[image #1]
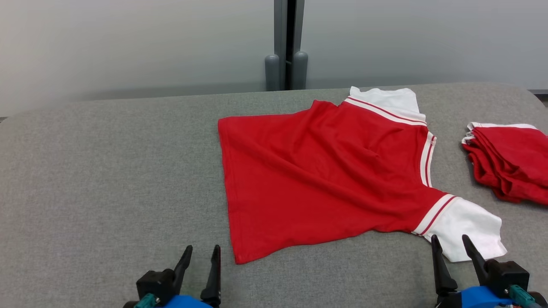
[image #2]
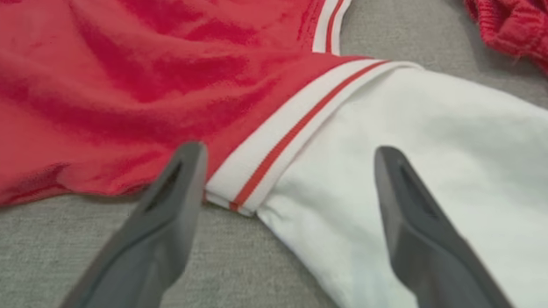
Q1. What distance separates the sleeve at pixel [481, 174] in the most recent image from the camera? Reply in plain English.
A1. Along the camera's viewing axis, the sleeve at pixel [481, 174] in the most recent image is 15.5 cm out.

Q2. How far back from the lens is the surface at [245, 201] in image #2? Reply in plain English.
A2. The surface at [245, 201] in image #2 has a depth from the camera of 15.1 cm.

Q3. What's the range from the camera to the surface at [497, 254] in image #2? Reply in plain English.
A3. The distance from the camera to the surface at [497, 254] in image #2 comes out to 14.2 cm.

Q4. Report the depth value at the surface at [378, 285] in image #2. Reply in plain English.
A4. In camera coordinates, the surface at [378, 285] in image #2 has a depth of 13.4 cm.

